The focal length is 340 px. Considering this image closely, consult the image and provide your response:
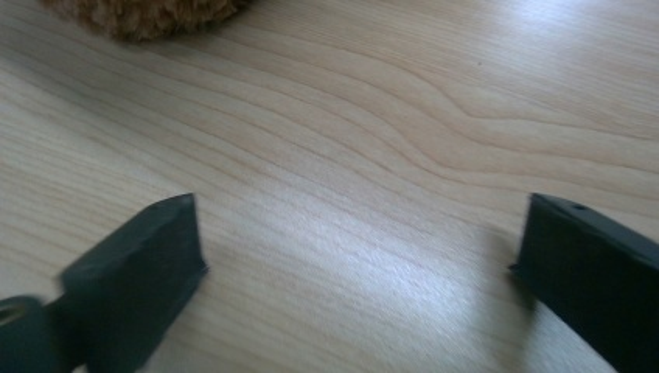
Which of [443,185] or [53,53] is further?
[53,53]

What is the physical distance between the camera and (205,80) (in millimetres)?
134

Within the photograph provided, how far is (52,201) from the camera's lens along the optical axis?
0.11 metres

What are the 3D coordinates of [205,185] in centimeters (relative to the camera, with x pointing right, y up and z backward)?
(-4.0, 0.0, -11.1)

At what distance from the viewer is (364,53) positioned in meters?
0.14

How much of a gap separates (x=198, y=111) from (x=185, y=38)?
0.04 metres

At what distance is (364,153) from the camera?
4.57 inches

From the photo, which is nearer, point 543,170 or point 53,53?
point 543,170

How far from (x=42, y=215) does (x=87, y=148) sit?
0.03 metres

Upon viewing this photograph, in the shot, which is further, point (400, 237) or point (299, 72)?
point (299, 72)

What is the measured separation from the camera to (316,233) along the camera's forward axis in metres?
0.10

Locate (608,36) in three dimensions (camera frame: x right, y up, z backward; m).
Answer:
(0.116, 0.062, -0.140)

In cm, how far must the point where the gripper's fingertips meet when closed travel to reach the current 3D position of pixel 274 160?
3.1

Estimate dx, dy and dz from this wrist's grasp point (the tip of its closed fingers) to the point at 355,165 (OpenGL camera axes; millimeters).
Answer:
(0, 13, -2)

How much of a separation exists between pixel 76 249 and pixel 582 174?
162 mm

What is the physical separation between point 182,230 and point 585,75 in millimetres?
153

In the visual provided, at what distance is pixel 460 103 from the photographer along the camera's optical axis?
4.94 inches

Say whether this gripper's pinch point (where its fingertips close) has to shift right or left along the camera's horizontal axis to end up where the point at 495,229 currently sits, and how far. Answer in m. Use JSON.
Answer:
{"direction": "right", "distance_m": 0.042}

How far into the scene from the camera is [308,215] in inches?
4.17

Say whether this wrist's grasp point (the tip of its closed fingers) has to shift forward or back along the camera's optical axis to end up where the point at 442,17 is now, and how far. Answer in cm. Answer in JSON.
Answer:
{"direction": "forward", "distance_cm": 3.5}

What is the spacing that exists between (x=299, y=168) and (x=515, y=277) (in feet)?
0.24

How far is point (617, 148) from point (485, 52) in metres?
0.06

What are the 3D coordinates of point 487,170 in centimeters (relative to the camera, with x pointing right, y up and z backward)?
(5.3, 0.5, -11.2)

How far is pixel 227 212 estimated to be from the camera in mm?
107

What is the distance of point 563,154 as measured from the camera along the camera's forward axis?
11.4 centimetres
